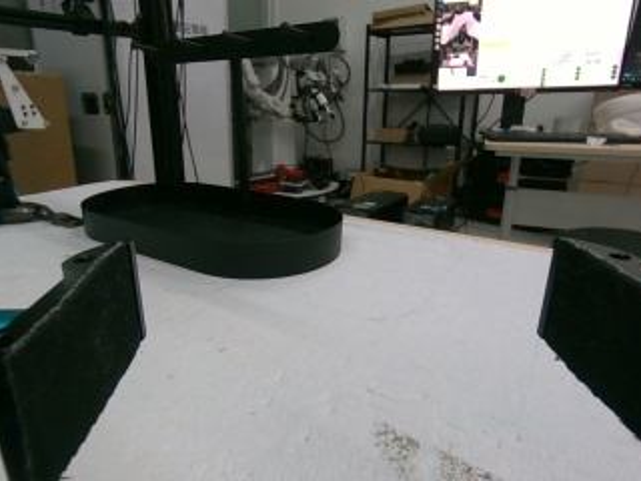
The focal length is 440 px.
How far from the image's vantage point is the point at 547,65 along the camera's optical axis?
4.981 feet

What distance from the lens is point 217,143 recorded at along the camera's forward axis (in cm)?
224.0

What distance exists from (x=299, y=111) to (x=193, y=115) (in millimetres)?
1177

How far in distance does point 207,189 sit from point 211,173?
179.5 cm

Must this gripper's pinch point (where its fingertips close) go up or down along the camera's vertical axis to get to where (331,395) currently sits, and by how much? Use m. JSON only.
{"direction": "down", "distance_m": 0.067}

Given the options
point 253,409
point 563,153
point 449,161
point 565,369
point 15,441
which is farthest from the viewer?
point 449,161

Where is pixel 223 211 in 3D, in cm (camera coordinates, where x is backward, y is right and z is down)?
(-52.4, -11.9, -3.5)

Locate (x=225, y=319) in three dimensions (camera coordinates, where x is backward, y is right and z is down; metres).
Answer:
(-0.274, -0.061, 0.050)

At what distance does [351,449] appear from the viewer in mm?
175

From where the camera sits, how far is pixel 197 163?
215.8 centimetres

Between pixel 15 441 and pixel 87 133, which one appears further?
pixel 87 133

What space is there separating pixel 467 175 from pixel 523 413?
2.710 meters

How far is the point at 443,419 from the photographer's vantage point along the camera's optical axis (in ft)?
0.634

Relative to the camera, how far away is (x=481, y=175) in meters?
2.706

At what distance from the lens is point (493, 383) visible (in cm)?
21.9

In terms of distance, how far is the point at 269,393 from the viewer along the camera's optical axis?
20.7 centimetres

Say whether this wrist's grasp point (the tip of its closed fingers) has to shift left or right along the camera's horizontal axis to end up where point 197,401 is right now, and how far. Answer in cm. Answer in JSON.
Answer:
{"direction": "left", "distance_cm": 5.9}

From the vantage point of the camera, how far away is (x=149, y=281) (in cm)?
32.8

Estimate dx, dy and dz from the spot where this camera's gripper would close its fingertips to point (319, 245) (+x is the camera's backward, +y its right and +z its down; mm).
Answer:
(-238, -3, -2)

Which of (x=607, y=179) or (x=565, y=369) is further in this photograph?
(x=607, y=179)

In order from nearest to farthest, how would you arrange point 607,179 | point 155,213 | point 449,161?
point 155,213 < point 607,179 < point 449,161

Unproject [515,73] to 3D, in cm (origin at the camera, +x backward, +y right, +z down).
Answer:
(-156.1, 68.1, -58.7)

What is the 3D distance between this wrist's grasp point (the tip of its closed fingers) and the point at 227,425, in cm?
11.1

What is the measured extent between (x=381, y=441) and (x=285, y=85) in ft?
9.777

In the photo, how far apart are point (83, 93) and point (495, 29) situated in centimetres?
157.5

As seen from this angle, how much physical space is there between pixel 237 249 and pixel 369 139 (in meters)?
3.036

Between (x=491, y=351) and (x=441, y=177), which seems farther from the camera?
(x=441, y=177)
